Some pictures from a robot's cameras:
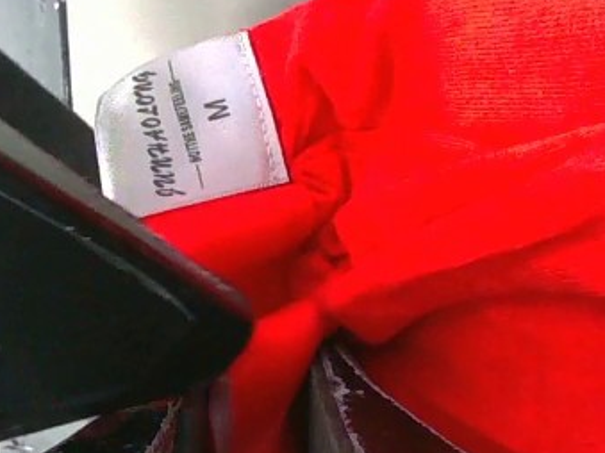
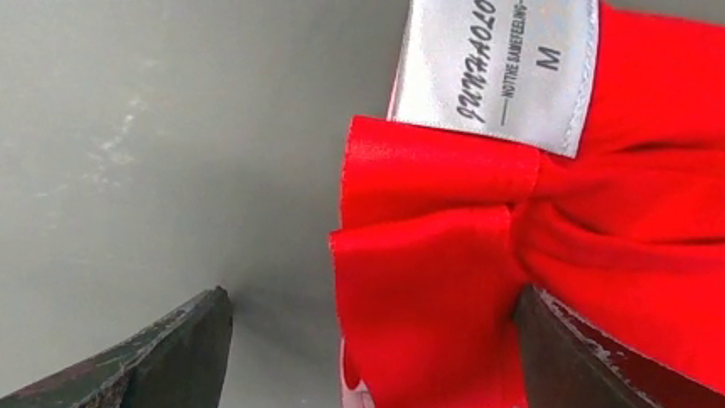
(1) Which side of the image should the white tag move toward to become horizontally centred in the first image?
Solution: right
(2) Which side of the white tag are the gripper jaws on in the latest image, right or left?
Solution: left
